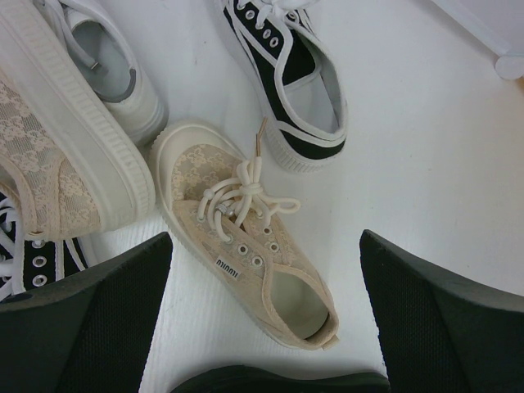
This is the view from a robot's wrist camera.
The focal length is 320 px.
Operator: side-to-side offset of the beige shoe @ [217, 209] from fingertips
Robot: Roughly 0.040 m left for the beige shoe @ [217, 209].
Operator: How far must the end effector move forward until its tips are level with the beige shoe @ [217, 209]?
Robot: Approx. 0.087 m.
Operator: How much reach is still needed along the approach axis to get level with the white sneaker @ [101, 52]?
Robot: The white sneaker @ [101, 52] is 0.205 m ahead.
Operator: How far left or right of the fingertips is the black-and-white shoe @ [268, 34]?
Robot: Estimate: 0.003 m right.
Operator: How far to the left or right of where the gripper is pointing is the white sneaker @ [101, 52]?
Robot: For the white sneaker @ [101, 52]: 0.148 m left.
